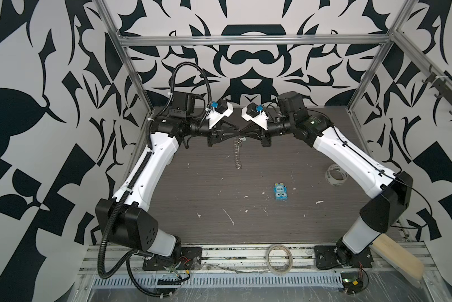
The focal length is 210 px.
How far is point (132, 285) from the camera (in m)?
0.696
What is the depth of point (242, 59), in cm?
104.1
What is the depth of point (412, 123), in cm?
83.7
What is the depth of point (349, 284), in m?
0.722
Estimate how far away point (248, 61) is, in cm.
105.3
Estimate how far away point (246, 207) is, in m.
0.876
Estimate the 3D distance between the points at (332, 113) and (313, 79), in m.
0.237
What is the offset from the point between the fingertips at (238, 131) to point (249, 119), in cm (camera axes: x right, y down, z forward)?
3.5, -3.3, -8.0
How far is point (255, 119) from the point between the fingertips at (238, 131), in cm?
10.3
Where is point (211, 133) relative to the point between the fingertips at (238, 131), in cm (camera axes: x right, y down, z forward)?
-7.5, 0.7, -8.6
